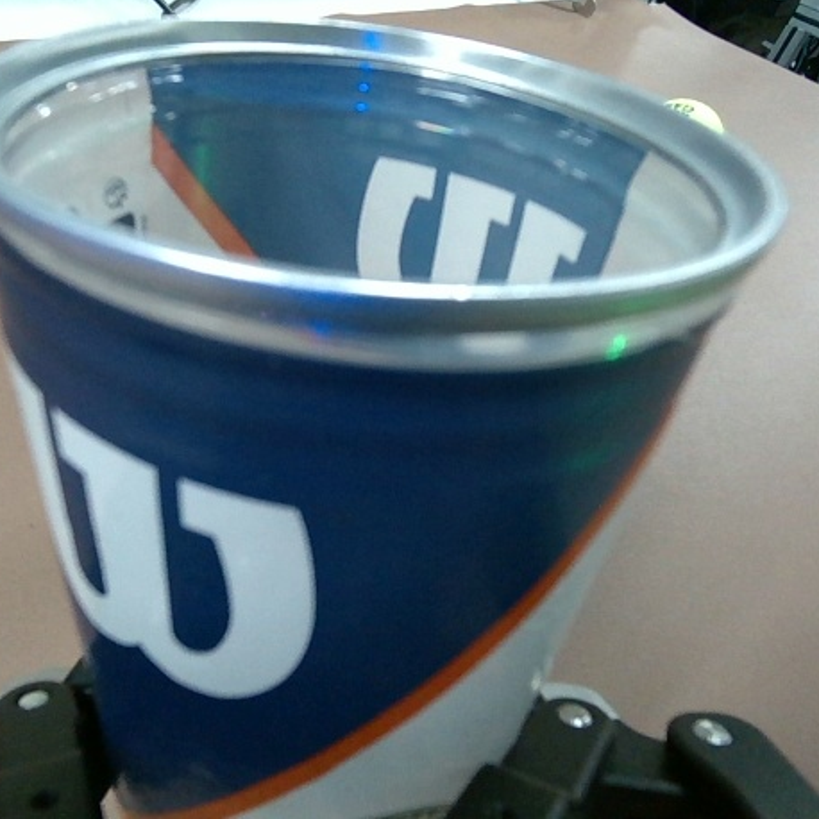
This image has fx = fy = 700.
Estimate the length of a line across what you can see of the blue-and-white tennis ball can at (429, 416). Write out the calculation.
Real size ≈ 12.7 cm
Edge pixels: (325, 24), (515, 734)
Size in pixels = √((515 - 325)² + (734 - 24)²) = 735 px
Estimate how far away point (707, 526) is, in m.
0.32
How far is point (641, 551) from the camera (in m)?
0.30
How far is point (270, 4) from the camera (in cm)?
70.9
